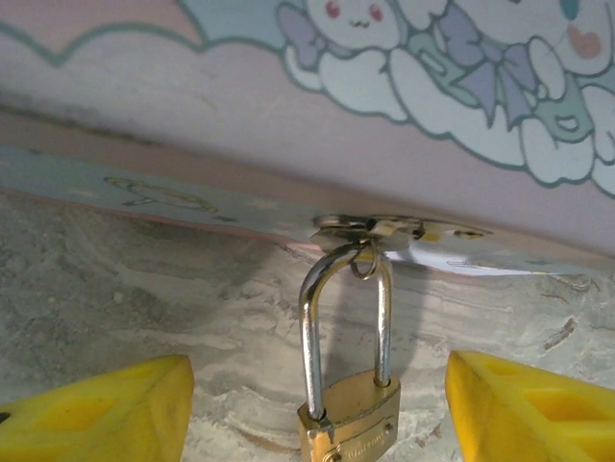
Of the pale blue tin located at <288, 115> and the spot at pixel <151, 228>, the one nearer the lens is the pale blue tin located at <288, 115>.
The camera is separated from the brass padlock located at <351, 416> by 9.7 cm.
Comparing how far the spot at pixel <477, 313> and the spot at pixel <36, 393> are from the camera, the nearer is the spot at pixel <36, 393>.
